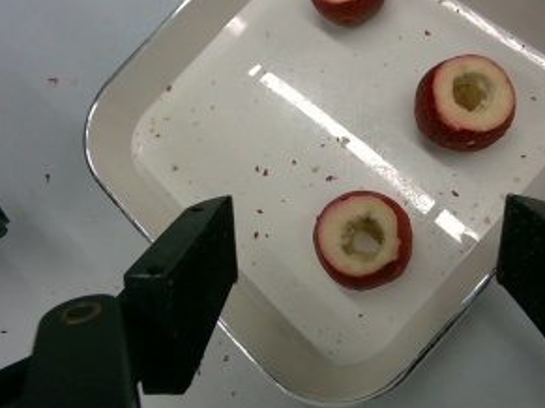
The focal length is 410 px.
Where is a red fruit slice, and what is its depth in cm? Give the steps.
Position in the image: (362, 225)
Edges: (313, 240), (411, 240)
Size in the image = 411 − 313 = 98 px
Physical size ≈ 2.9 cm
Depth = focal length × physical size ÷ size in the image = 410 × 2.9 ÷ 98 = 12.1 cm
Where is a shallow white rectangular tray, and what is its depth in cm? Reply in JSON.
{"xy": [253, 109], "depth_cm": 16.1}
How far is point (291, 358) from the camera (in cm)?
13.2
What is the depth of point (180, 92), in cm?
17.0
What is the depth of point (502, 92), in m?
0.12
